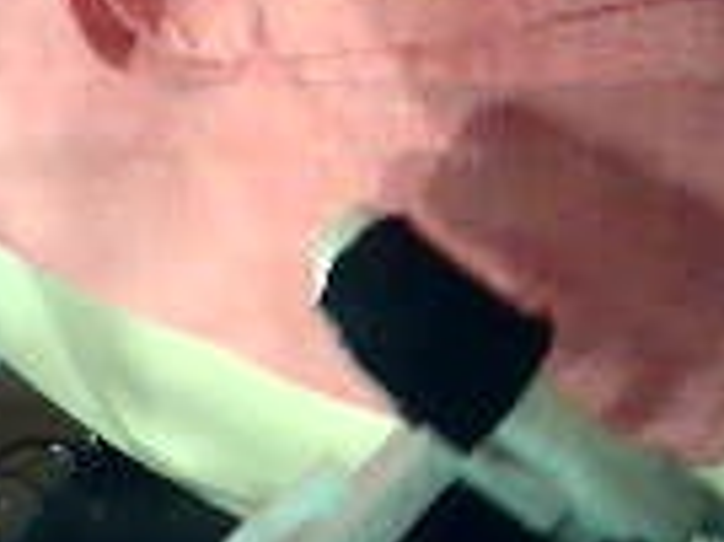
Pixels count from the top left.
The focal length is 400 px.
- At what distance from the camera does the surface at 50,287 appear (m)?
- 0.167 m.
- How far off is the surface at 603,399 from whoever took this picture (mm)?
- 115 mm.
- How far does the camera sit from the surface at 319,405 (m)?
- 0.152 m.
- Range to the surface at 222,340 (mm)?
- 140 mm.
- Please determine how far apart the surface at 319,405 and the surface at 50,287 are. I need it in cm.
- 13.8 cm.
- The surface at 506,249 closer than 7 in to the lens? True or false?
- True.
